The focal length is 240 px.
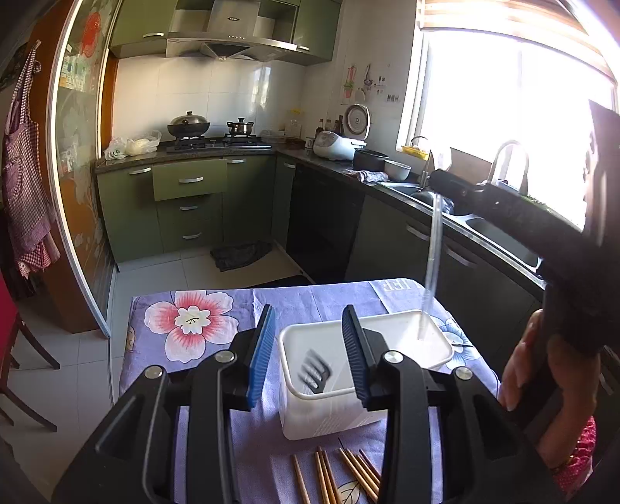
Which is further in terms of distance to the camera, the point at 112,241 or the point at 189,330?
the point at 112,241

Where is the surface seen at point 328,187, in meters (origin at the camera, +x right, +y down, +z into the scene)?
(0.105, -0.347, 1.207)

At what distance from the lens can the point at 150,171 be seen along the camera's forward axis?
1169 millimetres

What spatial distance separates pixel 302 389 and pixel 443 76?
178.3cm

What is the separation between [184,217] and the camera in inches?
58.04

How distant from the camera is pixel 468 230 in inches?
27.22

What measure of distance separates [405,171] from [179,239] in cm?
153.6

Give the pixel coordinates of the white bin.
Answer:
(387, 337)

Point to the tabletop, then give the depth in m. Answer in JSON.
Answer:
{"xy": [318, 298], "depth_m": 0.445}

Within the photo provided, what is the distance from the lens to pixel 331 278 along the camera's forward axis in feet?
4.489

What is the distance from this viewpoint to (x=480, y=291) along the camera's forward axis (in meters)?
0.626

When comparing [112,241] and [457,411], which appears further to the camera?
[112,241]

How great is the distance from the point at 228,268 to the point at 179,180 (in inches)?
28.21

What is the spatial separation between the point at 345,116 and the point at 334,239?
0.946m

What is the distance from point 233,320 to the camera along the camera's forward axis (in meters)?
0.369

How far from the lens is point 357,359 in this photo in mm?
86

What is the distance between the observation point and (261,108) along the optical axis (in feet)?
6.130

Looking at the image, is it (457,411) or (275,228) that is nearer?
(457,411)

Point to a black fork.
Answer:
[315,373]

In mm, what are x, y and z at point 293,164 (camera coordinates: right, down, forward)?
(-90, -564, 1438)
